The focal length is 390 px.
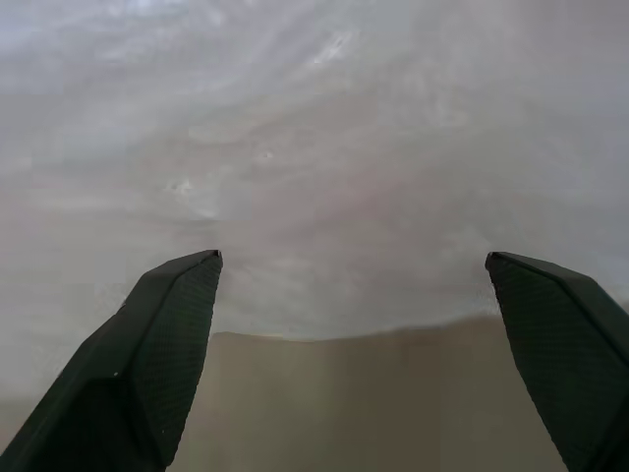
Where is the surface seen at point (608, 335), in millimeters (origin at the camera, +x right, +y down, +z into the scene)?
(48, 16, 61)

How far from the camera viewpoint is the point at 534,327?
8.0 centimetres

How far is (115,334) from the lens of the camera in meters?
0.06

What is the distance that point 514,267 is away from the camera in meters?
0.09

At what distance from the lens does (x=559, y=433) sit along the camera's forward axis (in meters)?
0.07

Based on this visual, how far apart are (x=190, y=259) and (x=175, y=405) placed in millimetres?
32

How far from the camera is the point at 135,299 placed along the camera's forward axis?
0.07 meters

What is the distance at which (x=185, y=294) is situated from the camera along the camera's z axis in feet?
0.25

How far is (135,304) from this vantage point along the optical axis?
0.07 metres

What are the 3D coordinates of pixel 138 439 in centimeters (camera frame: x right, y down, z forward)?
(-2.8, 3.2, 6.1)

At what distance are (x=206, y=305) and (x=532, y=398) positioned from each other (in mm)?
74

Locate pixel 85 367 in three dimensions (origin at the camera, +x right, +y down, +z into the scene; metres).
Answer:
(-0.035, 0.020, 0.058)

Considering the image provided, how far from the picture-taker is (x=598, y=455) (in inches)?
2.43

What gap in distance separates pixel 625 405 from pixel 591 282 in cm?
2.3

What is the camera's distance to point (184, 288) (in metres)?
0.08

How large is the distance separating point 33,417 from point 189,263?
38mm
